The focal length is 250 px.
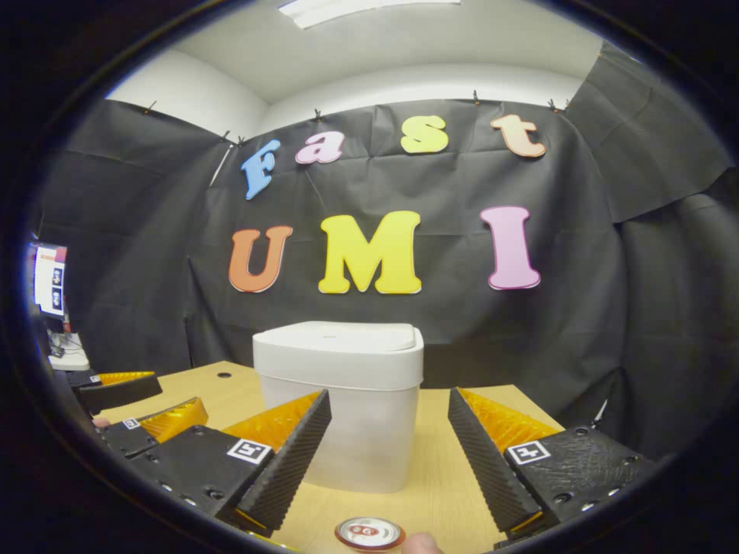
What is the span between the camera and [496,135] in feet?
2.331

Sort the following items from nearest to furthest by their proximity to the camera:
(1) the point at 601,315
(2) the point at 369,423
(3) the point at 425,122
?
(2) the point at 369,423, (1) the point at 601,315, (3) the point at 425,122

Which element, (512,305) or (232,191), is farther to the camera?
(232,191)

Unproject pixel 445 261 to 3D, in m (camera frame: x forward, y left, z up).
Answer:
(0.722, -0.229, 0.056)

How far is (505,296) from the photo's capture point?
0.643 metres

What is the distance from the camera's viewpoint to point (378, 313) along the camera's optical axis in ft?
2.498

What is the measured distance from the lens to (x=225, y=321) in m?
0.899

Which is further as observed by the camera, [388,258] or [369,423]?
[388,258]

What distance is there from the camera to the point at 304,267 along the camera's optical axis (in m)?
0.851

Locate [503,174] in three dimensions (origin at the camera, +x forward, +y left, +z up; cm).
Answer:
(68.8, -44.8, 41.3)

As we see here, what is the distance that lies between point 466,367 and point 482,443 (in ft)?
2.236

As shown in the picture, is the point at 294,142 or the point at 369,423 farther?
the point at 294,142

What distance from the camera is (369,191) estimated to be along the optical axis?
0.830 m

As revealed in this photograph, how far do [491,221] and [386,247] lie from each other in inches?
13.72

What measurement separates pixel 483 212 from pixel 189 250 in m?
1.258

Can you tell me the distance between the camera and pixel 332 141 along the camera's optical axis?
92.8 centimetres

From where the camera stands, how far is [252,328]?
86.7cm

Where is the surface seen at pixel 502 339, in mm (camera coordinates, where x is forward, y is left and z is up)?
(639, -396, -213)

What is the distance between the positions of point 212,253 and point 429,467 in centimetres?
117.5

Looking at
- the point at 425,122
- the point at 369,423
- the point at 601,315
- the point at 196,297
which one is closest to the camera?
the point at 369,423

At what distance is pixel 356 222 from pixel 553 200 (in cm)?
68.3

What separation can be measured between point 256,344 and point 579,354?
0.864 metres

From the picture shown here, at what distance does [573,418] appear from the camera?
0.485m
